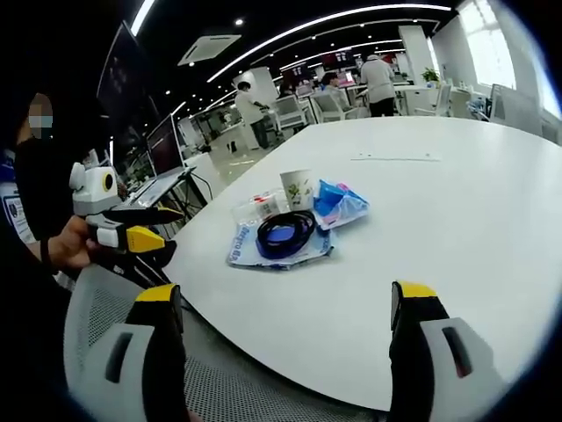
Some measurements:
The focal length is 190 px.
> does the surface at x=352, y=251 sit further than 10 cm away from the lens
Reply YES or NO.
YES
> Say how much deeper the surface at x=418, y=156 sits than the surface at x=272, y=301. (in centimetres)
17.5 cm
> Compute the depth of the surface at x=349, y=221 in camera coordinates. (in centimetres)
33.5 cm
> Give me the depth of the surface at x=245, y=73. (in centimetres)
457.7 cm
